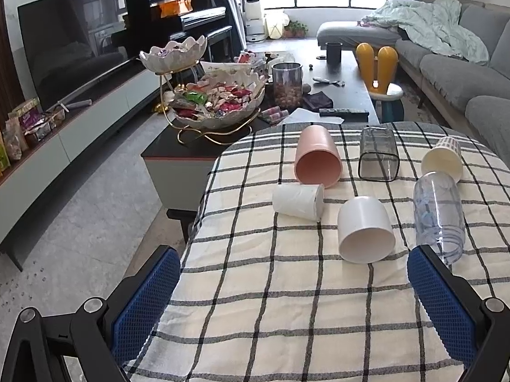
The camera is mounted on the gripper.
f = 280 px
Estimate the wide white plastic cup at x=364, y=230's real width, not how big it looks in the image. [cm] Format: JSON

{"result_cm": 6}

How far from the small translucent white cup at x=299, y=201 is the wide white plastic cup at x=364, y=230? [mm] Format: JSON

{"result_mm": 105}

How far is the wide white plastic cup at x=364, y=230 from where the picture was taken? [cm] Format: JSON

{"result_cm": 29}

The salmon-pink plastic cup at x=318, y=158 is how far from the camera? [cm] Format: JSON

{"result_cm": 44}

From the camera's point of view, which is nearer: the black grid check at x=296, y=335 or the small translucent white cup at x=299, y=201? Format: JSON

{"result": "black grid check"}

